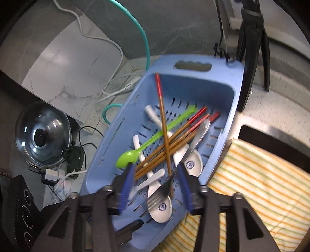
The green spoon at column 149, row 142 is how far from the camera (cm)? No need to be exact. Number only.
23
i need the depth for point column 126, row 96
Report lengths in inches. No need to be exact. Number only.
15
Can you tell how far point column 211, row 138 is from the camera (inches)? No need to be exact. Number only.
8
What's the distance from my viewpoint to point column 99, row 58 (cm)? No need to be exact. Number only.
31
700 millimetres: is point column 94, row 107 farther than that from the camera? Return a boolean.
false
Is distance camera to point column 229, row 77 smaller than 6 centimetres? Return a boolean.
false
